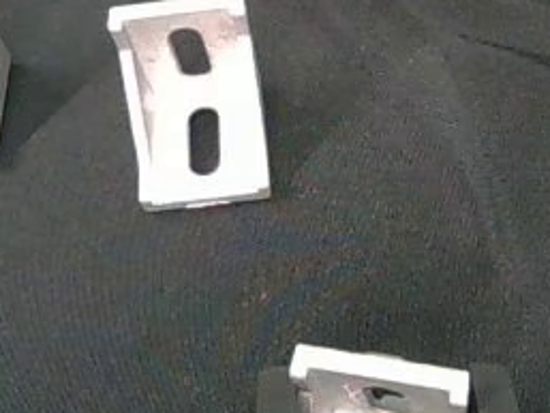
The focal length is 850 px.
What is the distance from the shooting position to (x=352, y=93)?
24.4cm

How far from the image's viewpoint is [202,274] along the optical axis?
0.224m

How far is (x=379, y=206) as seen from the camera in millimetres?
227

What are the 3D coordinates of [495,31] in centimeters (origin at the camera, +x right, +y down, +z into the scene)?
(6.7, -5.3, 24.8)

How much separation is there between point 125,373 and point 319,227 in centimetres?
6.1

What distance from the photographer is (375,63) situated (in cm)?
24.7

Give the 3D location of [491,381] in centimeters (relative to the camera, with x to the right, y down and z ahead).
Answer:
(4.0, 3.2, 15.7)

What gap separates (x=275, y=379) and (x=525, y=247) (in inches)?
3.49

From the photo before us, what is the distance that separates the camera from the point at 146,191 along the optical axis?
9.01 inches

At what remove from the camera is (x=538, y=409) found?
0.655 feet

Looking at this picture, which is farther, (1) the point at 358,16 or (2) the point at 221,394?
(1) the point at 358,16

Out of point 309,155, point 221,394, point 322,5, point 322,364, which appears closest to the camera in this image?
point 322,364

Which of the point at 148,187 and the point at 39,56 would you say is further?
the point at 39,56

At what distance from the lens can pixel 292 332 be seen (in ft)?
0.705

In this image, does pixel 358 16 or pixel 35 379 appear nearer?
pixel 35 379

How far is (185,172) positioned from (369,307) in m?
0.062

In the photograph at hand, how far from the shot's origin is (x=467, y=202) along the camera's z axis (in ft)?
0.737

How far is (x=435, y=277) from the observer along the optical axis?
217mm

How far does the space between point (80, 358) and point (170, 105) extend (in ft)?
0.234

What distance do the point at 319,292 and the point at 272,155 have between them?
0.043 m

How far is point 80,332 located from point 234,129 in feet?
0.220

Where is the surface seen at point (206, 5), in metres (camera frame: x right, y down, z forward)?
(-0.017, -0.051, 0.212)

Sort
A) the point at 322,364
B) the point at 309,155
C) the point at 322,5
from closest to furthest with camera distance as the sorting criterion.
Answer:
the point at 322,364 < the point at 309,155 < the point at 322,5
